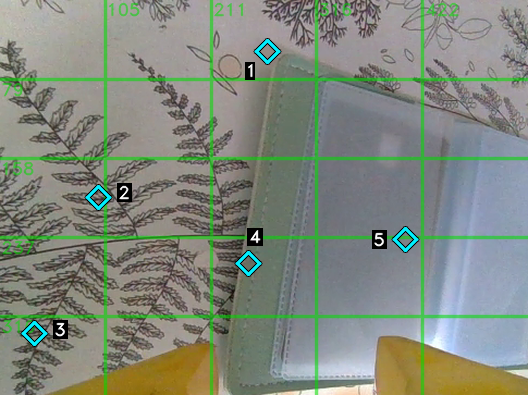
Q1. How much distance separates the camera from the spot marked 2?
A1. ~11.6 centimeters

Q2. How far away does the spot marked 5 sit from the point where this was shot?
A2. ~14.7 centimeters

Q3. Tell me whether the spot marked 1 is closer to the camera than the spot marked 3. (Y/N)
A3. N

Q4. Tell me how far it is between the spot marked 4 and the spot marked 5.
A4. ~5.8 centimeters

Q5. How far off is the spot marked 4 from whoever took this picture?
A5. ~12.6 centimeters

